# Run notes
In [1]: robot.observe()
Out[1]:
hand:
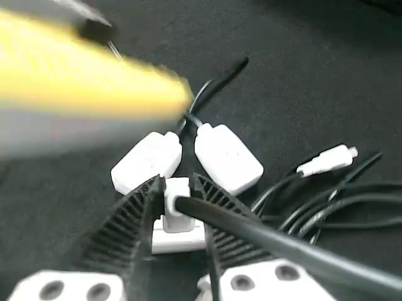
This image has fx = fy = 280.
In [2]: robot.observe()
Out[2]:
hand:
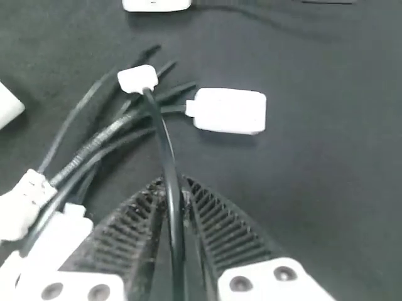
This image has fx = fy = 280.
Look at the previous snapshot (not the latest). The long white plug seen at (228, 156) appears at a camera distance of 19.9 cm.
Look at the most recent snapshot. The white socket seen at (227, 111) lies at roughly 20.5 cm from the camera.
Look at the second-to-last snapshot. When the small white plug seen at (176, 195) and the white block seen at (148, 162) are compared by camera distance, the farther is the white block.
